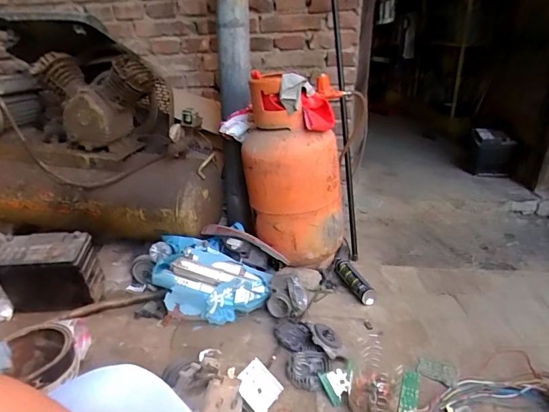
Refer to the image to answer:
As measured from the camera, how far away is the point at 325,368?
0.907 meters

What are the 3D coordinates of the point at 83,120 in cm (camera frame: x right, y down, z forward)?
(-58.0, -26.0, 116.4)

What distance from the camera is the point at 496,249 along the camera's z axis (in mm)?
1349

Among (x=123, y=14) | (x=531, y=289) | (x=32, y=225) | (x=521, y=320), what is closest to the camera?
(x=521, y=320)

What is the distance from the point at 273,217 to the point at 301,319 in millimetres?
326

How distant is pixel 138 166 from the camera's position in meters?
1.227

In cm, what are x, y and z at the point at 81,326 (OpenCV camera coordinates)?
(-50.1, 31.3, 99.4)

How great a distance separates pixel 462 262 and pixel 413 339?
17.05 inches

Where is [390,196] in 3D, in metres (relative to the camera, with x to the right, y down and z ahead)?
(0.498, -0.042, 1.637)

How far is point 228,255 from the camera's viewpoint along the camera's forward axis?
1.141 m

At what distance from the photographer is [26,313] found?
110.2 cm

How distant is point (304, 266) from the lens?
1.274 metres

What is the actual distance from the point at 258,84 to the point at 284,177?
28.2cm

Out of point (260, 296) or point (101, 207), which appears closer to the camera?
point (260, 296)

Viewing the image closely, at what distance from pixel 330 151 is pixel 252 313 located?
20.78 inches

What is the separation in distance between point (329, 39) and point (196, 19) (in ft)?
1.638

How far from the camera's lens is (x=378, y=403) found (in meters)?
0.754

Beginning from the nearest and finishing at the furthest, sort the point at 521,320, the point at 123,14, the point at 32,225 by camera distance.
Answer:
the point at 521,320 < the point at 32,225 < the point at 123,14

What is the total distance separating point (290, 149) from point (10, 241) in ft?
2.703

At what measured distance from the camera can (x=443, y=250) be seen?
4.553 feet

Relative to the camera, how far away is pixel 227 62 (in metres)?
1.261

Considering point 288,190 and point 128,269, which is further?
point 128,269

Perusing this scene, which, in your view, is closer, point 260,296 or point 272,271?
point 260,296
